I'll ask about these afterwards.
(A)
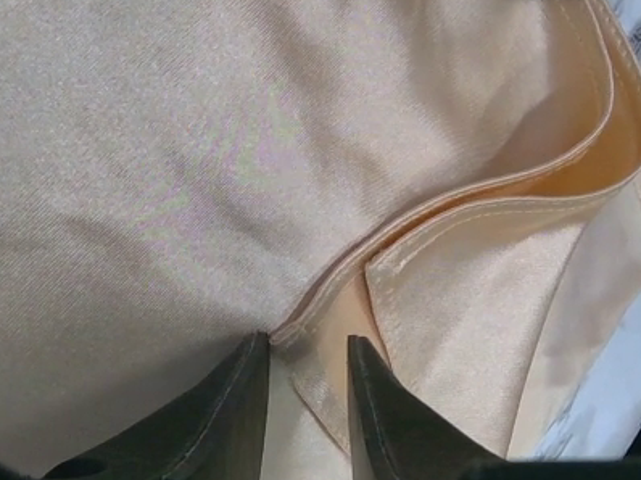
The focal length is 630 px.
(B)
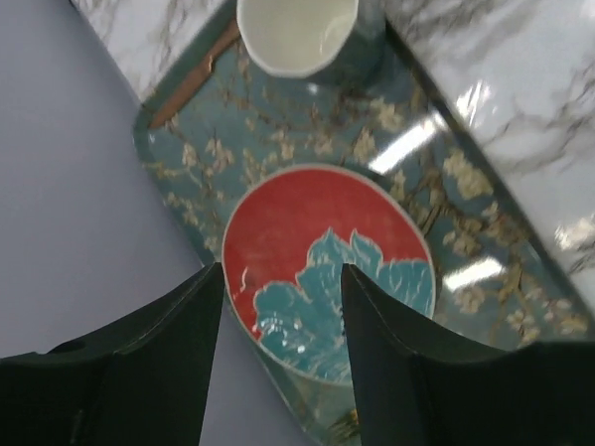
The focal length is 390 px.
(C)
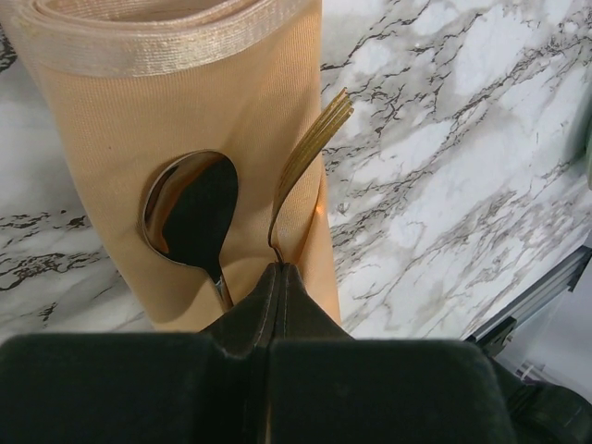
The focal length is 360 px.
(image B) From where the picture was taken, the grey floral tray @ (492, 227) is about 0.31 metres away.
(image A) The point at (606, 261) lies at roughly 0.23 metres from the camera.
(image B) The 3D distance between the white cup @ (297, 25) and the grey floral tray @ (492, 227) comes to 0.22 metres.
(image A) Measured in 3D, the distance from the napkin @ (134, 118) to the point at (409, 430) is 0.08 metres.
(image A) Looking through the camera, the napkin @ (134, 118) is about 0.12 metres away.
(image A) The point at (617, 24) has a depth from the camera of 0.19 metres.
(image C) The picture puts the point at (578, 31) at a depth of 0.24 metres.
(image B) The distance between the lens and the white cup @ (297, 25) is 0.26 metres.
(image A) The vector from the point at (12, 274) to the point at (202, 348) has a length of 0.04 metres.
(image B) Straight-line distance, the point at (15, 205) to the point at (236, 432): 0.30 metres.
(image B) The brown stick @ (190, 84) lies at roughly 0.42 metres from the camera.
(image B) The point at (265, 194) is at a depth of 0.37 metres.
